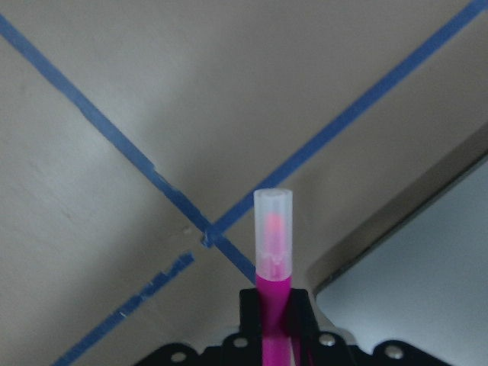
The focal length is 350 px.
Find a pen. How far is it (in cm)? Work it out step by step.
Position in the image: (273, 203)
Edges: (256, 277), (290, 277)
Apparent size = 290 - 256 = 34 px
True size ~ 1.4 cm
Distance from the camera = focal length * true size / apparent size = 350 * 1.4 / 34 = 14.4 cm
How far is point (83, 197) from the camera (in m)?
0.247
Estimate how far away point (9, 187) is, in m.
0.245
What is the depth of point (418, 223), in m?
0.245
